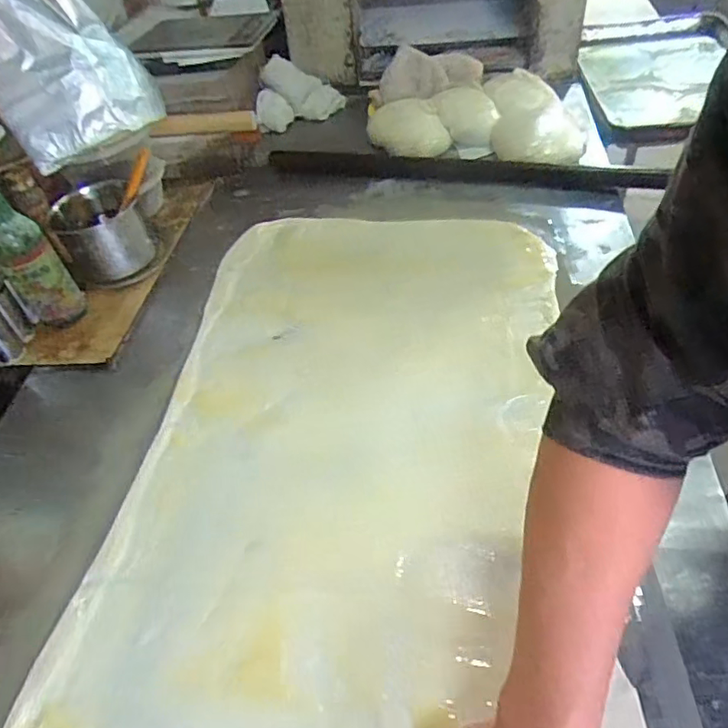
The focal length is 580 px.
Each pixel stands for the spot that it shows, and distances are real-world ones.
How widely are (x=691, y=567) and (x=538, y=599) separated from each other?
0.193 meters

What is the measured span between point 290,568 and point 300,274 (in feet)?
1.407

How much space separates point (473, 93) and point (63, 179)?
0.733 m

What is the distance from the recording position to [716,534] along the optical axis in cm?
53.0

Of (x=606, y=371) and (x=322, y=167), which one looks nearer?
(x=606, y=371)

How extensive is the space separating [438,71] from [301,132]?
29.6 centimetres

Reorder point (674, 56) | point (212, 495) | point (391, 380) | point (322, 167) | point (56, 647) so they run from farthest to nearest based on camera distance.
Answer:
point (674, 56) → point (322, 167) → point (391, 380) → point (212, 495) → point (56, 647)

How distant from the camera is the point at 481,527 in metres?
0.546

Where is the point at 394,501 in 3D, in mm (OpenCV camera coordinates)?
(31, 138, 587)

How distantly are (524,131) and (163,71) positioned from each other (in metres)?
0.605

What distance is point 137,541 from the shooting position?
0.575 metres

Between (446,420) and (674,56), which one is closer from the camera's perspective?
(446,420)

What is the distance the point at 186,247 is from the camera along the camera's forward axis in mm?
923

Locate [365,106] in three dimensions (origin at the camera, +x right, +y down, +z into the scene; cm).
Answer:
(0.2, -54.1, 122.5)

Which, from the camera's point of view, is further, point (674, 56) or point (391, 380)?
point (674, 56)

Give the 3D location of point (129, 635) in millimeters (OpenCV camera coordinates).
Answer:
(-204, 236, 507)

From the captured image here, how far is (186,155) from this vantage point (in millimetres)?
983

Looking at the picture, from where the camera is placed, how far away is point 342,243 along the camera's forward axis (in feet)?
2.872

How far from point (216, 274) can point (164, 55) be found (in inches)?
14.25

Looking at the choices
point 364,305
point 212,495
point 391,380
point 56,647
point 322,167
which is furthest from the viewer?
point 322,167

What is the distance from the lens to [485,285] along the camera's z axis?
0.786 m

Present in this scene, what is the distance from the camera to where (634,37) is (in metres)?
1.758

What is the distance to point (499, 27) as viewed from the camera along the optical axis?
1248 millimetres
